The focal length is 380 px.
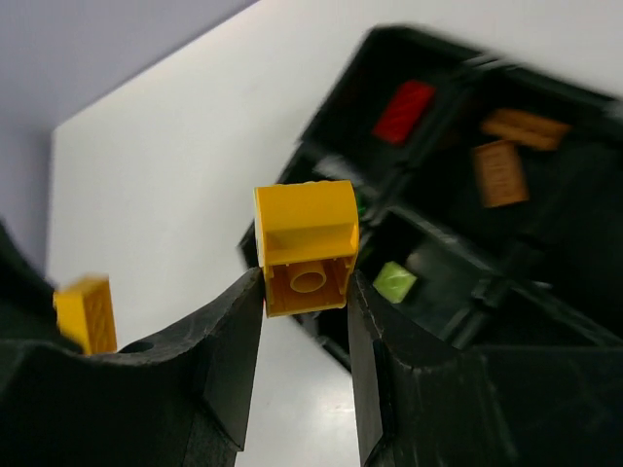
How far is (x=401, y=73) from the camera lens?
442 millimetres

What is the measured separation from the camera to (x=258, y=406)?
0.481 metres

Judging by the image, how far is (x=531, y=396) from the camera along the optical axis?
3.1 centimetres

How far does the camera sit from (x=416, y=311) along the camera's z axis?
0.388m

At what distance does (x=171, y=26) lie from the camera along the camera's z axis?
643mm

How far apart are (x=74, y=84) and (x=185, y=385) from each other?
896 millimetres

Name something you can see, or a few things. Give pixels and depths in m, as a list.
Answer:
- black tray [584,224]: 0.333 m
- yellow block [306,248]: 0.126 m

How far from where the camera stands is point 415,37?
1.299ft

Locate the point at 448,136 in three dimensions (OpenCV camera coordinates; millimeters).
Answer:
(116, -86, 344)

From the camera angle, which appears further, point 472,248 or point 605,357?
point 472,248

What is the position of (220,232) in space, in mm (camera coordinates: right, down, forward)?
(-143, 1, 555)

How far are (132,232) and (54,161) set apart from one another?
0.366 meters

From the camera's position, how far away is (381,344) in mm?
78

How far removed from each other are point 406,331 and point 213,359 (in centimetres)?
4.3

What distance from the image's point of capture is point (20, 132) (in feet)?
2.803

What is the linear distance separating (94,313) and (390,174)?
0.844 feet

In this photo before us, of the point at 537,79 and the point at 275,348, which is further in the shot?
the point at 275,348

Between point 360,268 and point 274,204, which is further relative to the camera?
point 360,268
